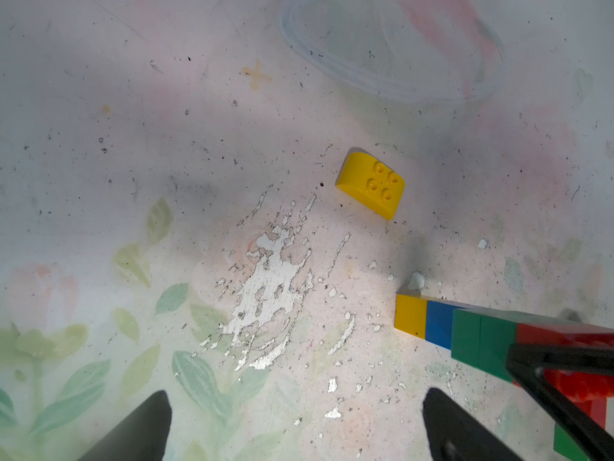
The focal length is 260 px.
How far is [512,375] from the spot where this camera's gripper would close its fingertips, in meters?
0.12

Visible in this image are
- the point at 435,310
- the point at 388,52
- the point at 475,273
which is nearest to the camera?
the point at 435,310

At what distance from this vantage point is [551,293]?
339 mm

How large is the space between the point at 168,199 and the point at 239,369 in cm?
13.3

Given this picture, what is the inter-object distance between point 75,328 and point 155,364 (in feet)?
0.18

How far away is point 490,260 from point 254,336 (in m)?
0.27

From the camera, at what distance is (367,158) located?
0.23 metres

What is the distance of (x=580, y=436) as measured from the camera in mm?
110

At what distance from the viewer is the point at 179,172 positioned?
7.45 inches

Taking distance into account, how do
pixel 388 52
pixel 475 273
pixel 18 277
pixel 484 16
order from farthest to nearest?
pixel 484 16, pixel 475 273, pixel 388 52, pixel 18 277

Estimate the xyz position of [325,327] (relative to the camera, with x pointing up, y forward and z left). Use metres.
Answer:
(-0.080, 0.224, -0.015)

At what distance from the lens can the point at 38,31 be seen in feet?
0.54

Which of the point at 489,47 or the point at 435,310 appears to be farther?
the point at 489,47

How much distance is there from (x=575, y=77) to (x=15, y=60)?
586mm

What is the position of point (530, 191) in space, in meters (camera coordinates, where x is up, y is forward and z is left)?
(0.044, 0.332, -0.272)

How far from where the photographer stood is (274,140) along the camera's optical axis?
21.7 centimetres

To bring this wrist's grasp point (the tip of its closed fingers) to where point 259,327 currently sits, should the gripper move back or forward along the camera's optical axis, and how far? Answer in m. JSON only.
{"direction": "forward", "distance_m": 0.111}

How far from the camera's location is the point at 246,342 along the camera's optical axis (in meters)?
0.20

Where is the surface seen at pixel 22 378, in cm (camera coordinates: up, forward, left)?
(-8.7, 14.9, 18.0)

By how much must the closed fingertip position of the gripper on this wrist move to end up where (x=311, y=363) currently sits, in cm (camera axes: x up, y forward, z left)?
(-5.1, 12.6, -0.7)

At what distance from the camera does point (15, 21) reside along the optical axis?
0.16 metres

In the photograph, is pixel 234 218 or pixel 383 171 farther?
pixel 383 171

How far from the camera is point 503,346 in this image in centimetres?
14.8

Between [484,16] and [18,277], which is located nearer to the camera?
[18,277]

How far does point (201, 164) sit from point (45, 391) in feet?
0.57

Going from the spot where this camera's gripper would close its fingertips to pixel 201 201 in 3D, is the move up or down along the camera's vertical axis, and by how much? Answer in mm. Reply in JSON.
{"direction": "up", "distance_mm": 76}

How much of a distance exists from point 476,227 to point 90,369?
1.210ft
